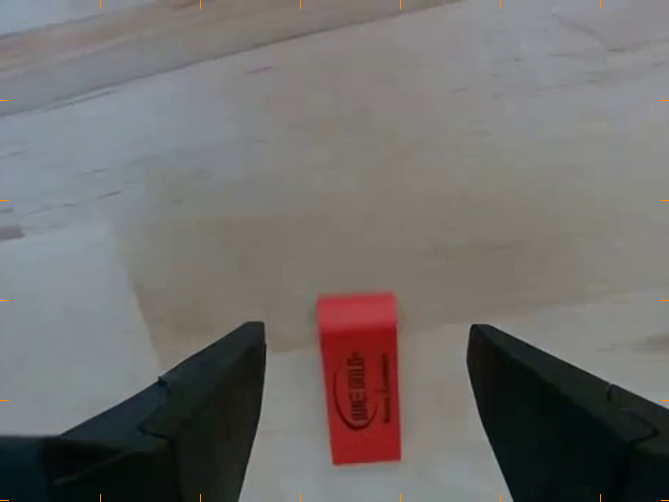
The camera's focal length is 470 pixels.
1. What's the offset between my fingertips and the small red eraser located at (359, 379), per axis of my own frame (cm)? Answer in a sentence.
I'd say 0.3 centimeters to the left, 2.0 centimeters down and 1.6 centimeters forward.
